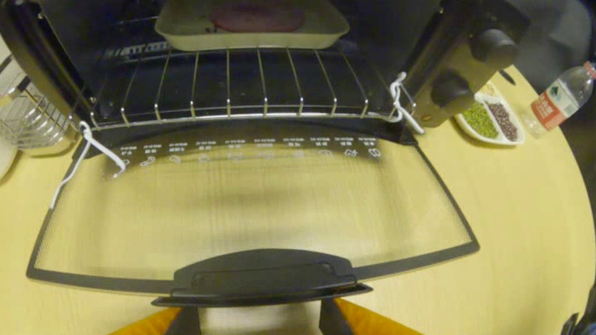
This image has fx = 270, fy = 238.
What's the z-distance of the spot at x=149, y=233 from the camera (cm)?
16.9 cm.
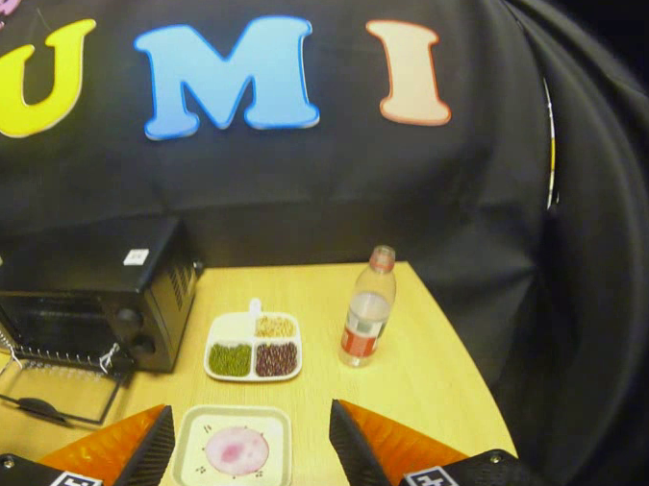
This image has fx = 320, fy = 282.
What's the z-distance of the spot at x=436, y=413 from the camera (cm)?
37.6 cm.
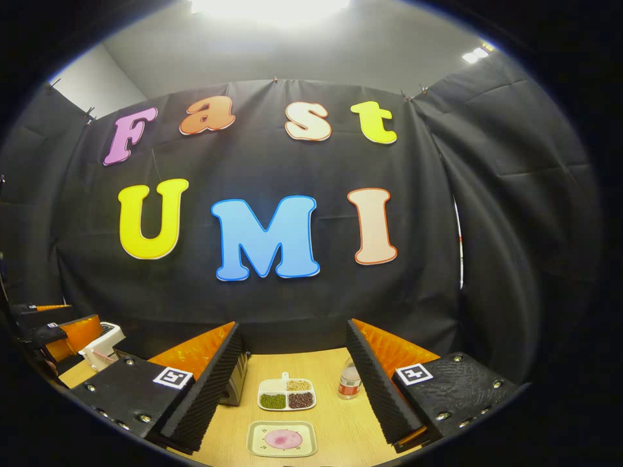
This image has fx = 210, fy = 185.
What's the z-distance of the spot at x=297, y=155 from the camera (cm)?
61.1 cm.
